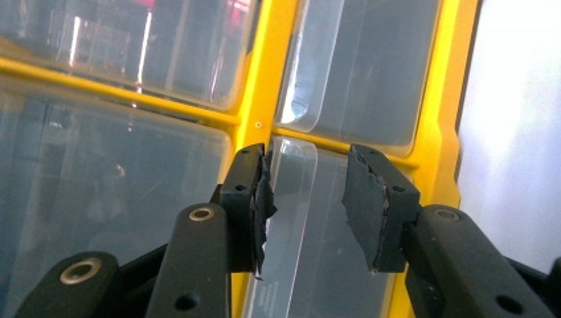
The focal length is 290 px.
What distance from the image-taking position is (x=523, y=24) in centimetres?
13.5

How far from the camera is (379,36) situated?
13.3cm

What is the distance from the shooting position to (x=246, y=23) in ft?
0.36

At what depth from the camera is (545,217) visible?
0.379 feet

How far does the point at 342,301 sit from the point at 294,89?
0.09 m

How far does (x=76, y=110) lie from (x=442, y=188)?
15.1cm

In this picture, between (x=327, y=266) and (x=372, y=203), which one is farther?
(x=327, y=266)

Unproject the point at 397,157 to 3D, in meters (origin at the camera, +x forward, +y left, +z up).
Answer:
(0.143, -0.058, 0.001)

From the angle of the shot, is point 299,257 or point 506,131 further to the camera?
point 506,131

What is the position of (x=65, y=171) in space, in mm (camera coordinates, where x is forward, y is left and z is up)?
(77, 58, -3)

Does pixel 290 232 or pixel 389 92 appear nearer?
pixel 290 232

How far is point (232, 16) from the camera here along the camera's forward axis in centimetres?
10.7

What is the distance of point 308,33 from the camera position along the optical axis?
0.11 meters

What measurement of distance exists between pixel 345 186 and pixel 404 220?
3.5cm

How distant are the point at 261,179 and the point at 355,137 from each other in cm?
5.6

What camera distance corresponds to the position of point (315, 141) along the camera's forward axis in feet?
0.35

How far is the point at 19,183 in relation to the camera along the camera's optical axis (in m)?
0.07

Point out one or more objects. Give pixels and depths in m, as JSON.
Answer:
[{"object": "drawer", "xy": [294, 199], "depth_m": 0.098}]
